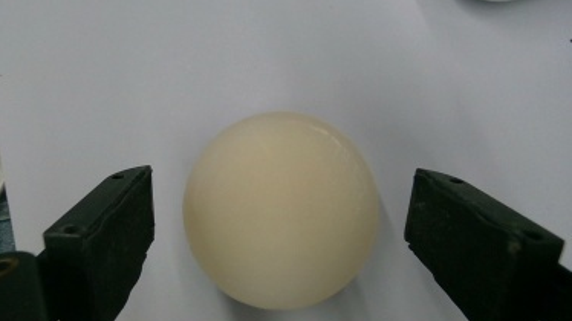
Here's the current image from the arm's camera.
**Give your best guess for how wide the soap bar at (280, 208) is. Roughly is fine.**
That'd be about 6 centimeters.

